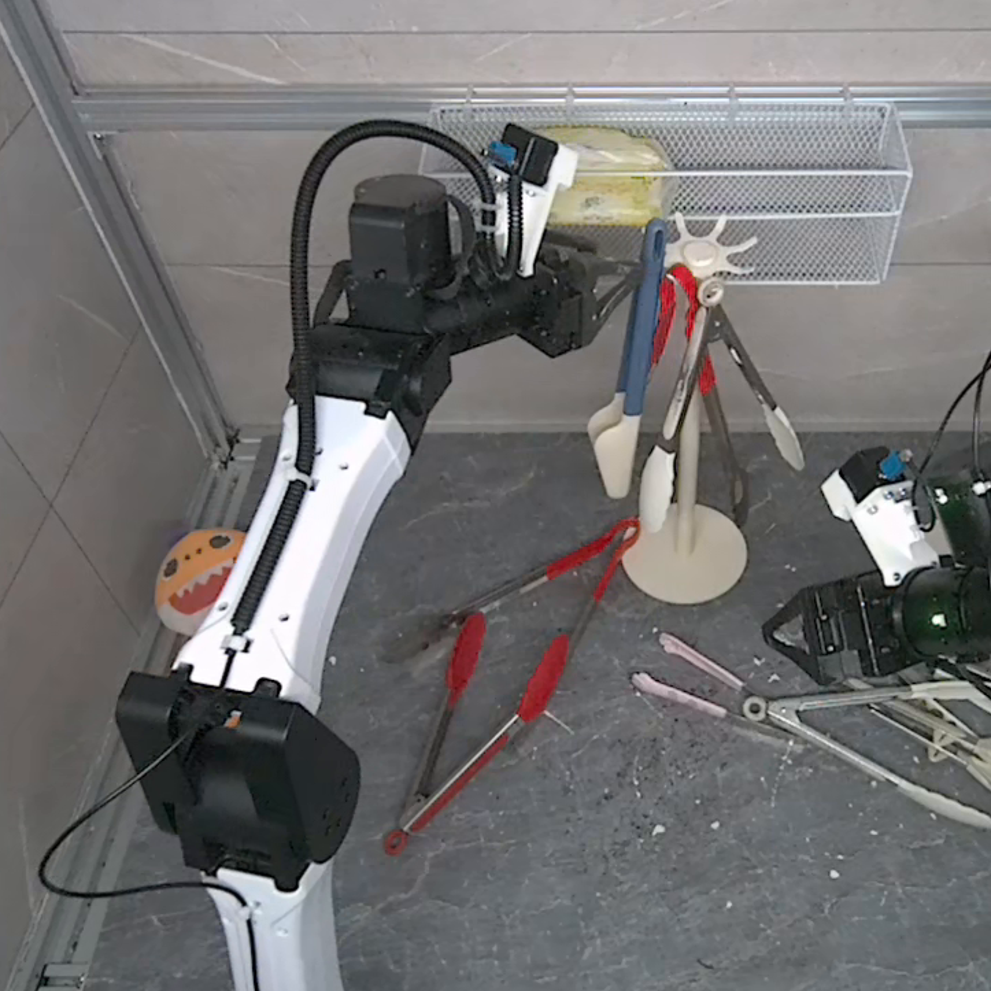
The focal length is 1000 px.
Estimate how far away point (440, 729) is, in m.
0.969
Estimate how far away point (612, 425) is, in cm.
90.5
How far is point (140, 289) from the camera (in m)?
1.070
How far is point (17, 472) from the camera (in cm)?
89.3
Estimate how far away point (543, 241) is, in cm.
68.3
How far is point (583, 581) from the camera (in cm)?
109.2
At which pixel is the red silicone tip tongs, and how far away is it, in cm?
(546, 679), 94.7 cm
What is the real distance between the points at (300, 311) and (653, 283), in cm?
30.7
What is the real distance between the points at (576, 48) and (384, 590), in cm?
58.2
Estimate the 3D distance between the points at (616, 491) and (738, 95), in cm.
38.4
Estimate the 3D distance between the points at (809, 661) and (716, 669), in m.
0.351
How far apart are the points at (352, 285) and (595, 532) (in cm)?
55.0
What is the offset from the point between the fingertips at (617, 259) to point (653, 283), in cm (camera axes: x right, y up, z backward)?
2.8, -1.3, -2.1
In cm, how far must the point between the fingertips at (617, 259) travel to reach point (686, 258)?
5.8
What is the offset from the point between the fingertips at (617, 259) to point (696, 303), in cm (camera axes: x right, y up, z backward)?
6.2, -3.2, -0.8
